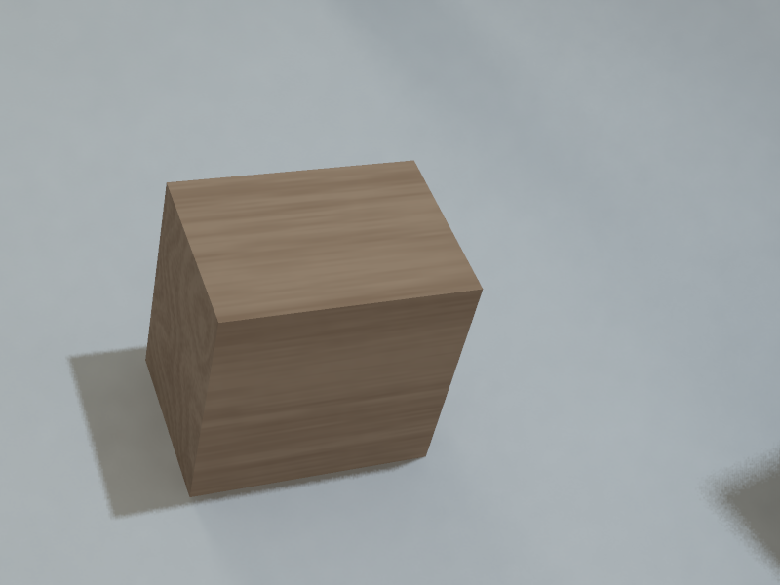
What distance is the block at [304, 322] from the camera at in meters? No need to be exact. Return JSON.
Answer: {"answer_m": 0.34}
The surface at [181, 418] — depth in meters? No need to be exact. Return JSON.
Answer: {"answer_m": 0.37}
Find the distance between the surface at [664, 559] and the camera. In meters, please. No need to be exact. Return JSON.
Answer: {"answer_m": 0.39}
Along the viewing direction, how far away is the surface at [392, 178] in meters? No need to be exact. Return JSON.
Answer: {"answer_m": 0.37}
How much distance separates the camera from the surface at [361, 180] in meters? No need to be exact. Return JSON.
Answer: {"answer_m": 0.37}
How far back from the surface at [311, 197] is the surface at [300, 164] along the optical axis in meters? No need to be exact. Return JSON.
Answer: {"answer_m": 0.11}
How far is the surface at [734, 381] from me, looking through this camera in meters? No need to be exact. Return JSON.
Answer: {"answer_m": 0.44}
